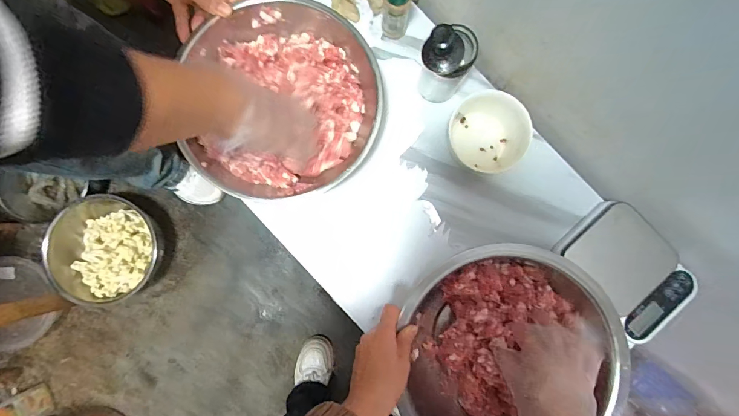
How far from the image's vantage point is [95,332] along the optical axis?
92.2 cm

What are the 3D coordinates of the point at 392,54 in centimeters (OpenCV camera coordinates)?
(3.5, -23.2, 51.8)

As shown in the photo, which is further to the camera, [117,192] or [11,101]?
[117,192]

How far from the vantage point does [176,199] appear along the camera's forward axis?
0.947m

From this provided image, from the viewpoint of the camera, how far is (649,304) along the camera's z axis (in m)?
0.498

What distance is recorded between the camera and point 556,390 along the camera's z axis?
0.375 metres

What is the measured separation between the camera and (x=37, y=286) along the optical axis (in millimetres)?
874

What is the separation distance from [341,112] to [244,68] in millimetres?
146

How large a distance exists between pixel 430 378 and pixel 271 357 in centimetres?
60.3

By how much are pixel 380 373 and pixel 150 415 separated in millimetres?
904

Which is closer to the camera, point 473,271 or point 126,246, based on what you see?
point 473,271

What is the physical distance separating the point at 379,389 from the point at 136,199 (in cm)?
98.7

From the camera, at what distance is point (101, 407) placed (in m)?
0.909

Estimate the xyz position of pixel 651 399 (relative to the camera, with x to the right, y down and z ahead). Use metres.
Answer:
(0.698, 0.474, 0.847)

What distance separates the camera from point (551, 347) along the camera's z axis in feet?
1.350

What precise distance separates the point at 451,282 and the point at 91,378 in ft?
3.343

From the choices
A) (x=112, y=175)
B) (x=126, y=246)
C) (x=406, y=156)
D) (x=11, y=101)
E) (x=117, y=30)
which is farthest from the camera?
(x=117, y=30)

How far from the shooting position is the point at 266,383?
3.059 feet

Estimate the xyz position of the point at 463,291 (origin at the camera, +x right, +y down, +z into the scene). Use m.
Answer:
(0.128, 0.114, 0.467)

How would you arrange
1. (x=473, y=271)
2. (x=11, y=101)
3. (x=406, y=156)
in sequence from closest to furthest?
1. (x=11, y=101)
2. (x=473, y=271)
3. (x=406, y=156)

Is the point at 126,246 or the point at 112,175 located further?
the point at 126,246

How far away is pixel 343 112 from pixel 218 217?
2.109 feet

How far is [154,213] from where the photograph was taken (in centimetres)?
103.0
